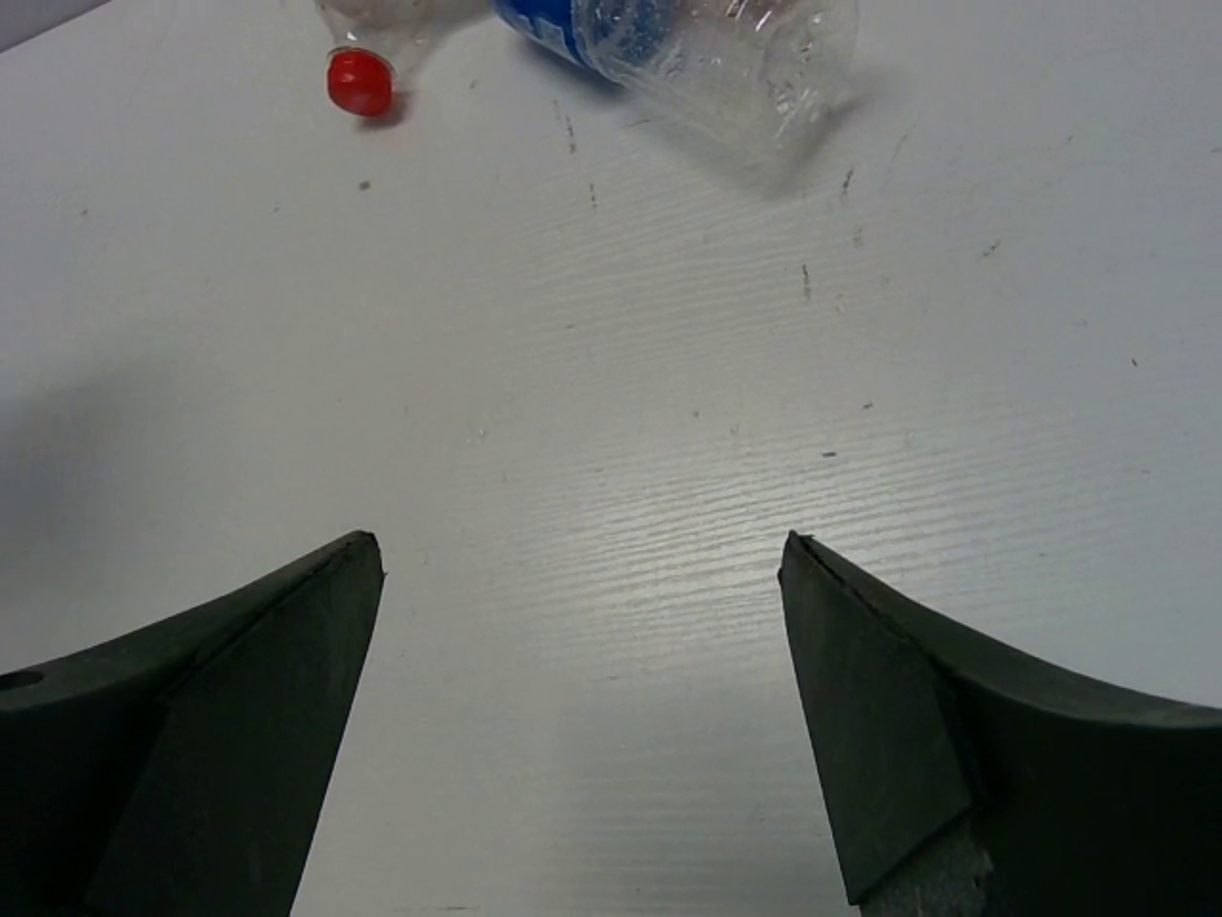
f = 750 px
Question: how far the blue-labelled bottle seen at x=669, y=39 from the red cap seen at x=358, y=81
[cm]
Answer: 15.2 cm.

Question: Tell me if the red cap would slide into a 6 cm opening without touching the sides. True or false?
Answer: True.

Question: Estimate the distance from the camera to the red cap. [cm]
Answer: 35.9 cm.

